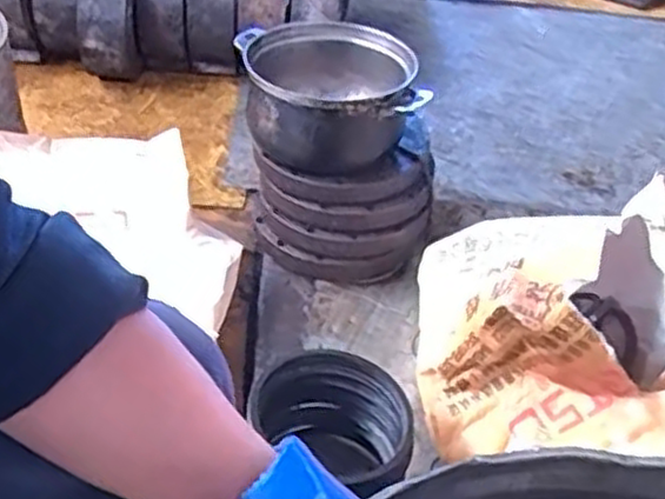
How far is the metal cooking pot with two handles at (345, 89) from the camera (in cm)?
106.1
